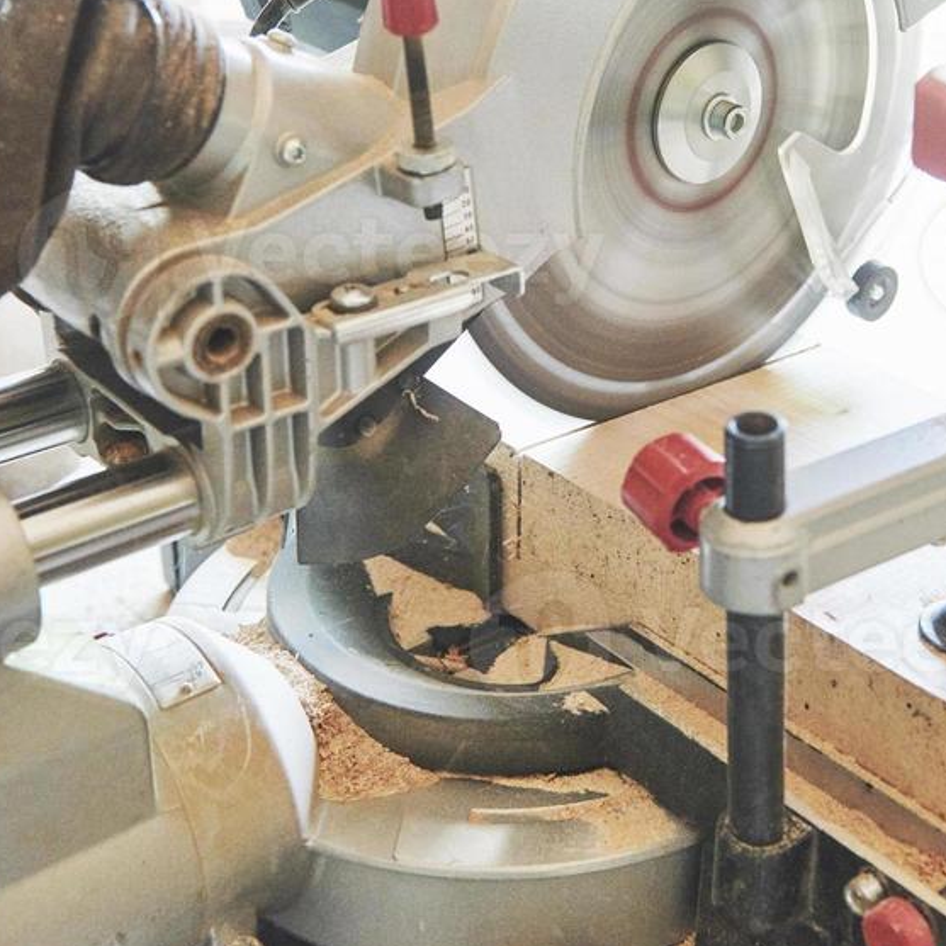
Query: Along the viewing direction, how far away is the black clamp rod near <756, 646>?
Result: 635mm
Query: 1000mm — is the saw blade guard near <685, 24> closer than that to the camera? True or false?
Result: true
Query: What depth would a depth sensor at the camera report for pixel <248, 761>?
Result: 683mm
